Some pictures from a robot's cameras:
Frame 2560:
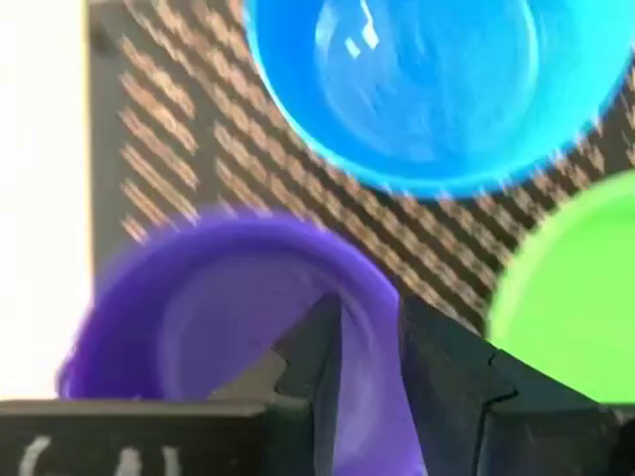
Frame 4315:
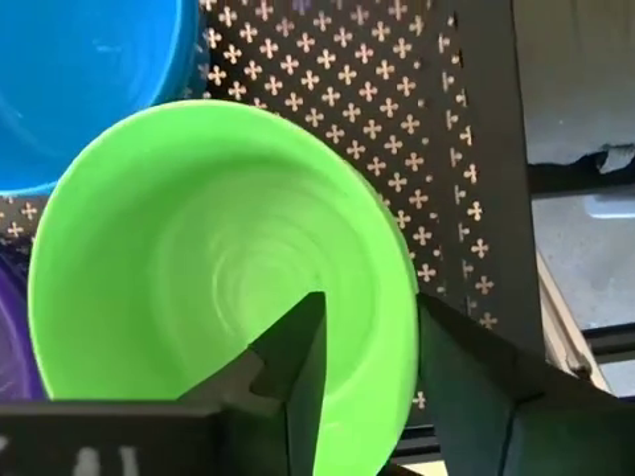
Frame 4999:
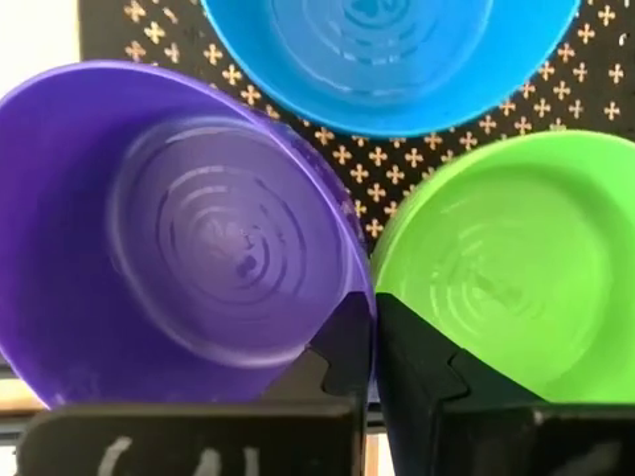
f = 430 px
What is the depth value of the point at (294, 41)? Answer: 0.184 m
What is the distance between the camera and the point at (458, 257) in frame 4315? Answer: 0.187 m
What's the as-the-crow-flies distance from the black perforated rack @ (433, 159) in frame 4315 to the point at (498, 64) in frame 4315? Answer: 0.049 m
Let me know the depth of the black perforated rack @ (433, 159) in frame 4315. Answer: 0.187 m
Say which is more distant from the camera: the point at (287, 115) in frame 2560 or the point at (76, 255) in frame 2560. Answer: the point at (76, 255) in frame 2560
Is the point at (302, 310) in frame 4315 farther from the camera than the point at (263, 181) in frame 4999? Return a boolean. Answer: false
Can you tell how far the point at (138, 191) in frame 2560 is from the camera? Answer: 0.197 m
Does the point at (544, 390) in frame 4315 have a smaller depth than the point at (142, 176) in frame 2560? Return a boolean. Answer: true
